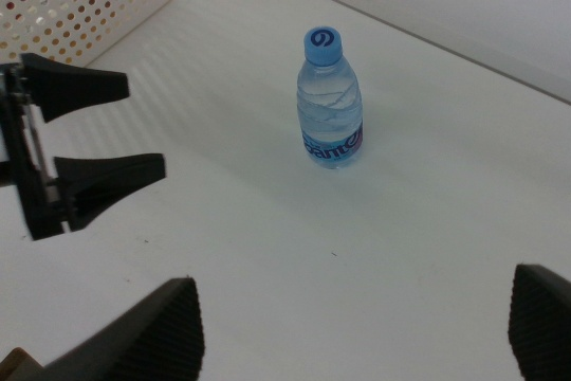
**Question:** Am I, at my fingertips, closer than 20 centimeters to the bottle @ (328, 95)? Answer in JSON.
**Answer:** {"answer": false}

